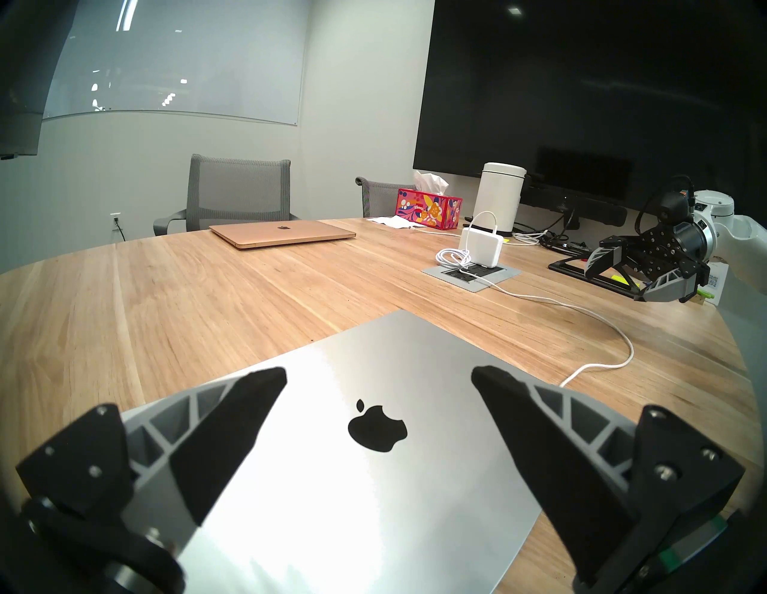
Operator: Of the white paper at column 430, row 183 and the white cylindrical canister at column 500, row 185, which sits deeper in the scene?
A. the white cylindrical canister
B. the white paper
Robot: B
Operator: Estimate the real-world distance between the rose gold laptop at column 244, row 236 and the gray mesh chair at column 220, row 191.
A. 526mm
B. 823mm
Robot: B
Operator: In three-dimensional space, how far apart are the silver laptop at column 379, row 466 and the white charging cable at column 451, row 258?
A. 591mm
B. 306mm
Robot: A
